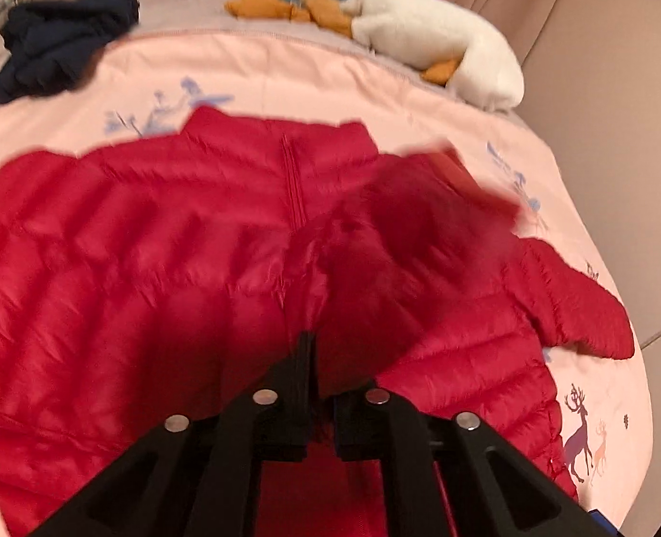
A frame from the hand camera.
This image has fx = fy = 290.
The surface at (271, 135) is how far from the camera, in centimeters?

Roughly 25.3 cm.

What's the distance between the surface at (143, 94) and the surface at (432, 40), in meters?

Roughly 0.580 m.

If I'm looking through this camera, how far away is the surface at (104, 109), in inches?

Roughly 10.3 in.

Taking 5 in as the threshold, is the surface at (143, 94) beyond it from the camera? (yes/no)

Yes.

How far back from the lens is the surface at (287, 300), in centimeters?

Roughly 16.7 cm.

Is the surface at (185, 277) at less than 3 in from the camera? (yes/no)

No.

